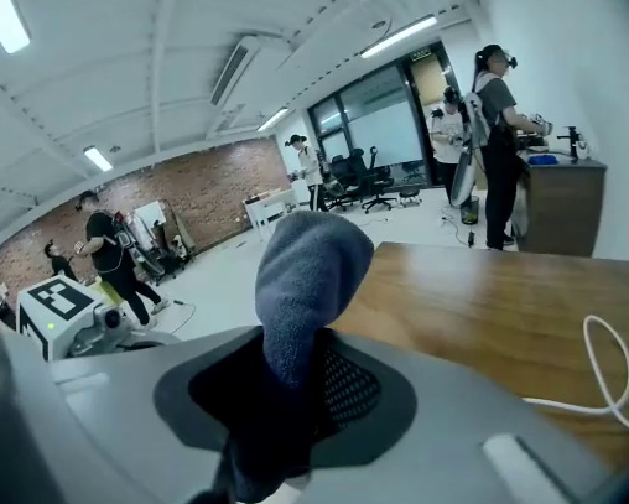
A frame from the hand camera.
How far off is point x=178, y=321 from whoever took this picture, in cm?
170.9 centimetres.
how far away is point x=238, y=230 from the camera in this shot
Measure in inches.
181.8 inches.
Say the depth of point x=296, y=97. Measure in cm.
350.2 centimetres.
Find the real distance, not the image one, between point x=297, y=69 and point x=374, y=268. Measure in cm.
386.0 centimetres.
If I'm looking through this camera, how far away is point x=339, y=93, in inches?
137.7 inches.
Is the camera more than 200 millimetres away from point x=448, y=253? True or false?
True.
